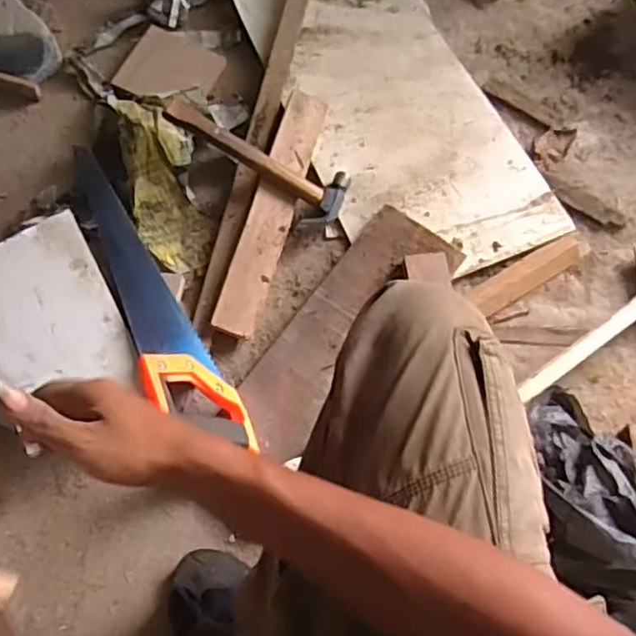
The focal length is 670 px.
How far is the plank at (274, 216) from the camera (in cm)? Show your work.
Opposite edges: (313, 98), (229, 335)
True size parallel to the image plane ≈ 32.0 cm
Apparent size = sqrt((313 - 229)^2 + (335 - 98)^2) = 251 px
Depth = focal length * true size / apparent size = 670 * 32.0 / 251 = 85.4 cm
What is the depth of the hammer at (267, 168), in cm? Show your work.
Opposite edges: (164, 113), (345, 197)
True size parallel to the image plane ≈ 25.1 cm
Apparent size = sqrt((345 - 164)^2 + (197 - 113)^2) = 200 px
Depth = focal length * true size / apparent size = 670 * 25.1 / 200 = 84.1 cm
